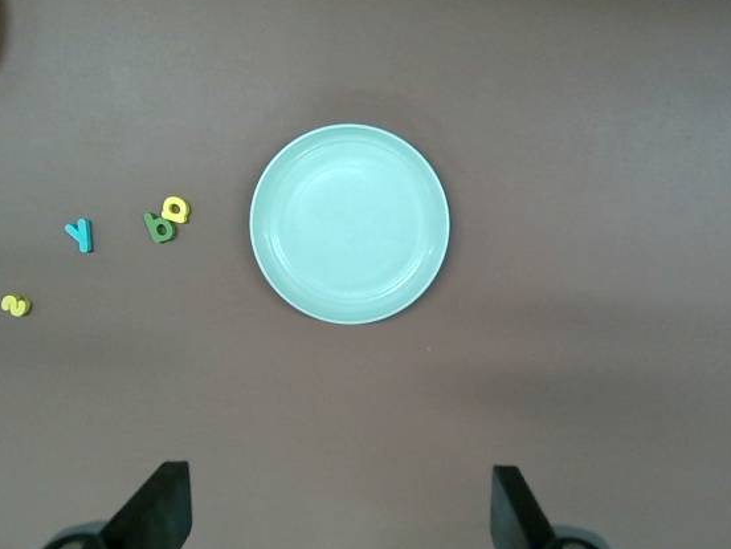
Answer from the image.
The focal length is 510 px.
1. Tell me how far into the scene the point at (168,417) sits, measured from the camera. I need it in millimeters.
581 millimetres.
2. Can you estimate how far the point at (654,332) is from the point at (717,364)? I need it in millimeters.
82 millimetres.
3. If you measured straight from the point at (215,264) to the point at (551,219) with a ruler, what would you get? I need it in millimeters.
356 millimetres.
